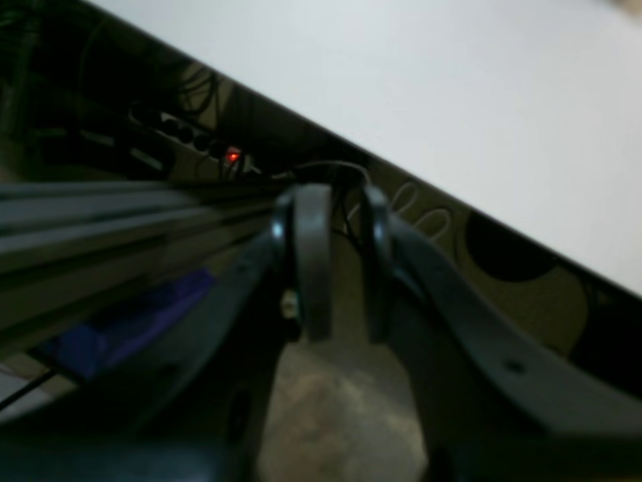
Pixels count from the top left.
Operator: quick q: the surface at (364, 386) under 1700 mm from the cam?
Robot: Yes.
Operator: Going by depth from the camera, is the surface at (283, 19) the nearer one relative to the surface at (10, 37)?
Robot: Yes.
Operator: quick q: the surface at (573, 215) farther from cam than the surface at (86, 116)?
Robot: No.
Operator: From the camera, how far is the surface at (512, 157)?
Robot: 121 mm.
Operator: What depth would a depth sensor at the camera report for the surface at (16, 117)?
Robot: 965 mm.
